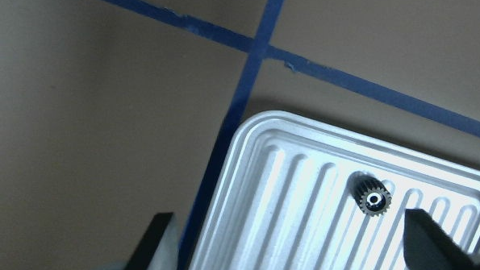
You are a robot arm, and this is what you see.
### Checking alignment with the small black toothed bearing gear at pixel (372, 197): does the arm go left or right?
Right, that's it.

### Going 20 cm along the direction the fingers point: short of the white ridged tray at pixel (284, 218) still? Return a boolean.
false

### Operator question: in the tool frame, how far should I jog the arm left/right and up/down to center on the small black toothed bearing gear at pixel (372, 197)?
Go 6.1 cm to the right and 2.5 cm down.

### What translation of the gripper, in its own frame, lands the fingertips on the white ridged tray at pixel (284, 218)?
The fingertips will meet the white ridged tray at pixel (284, 218) after a gripper-frame move of 0.4 cm to the right, 4.2 cm down and 8.9 cm forward.

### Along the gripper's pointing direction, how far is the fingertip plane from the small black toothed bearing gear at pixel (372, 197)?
8.2 cm in the pointing direction.

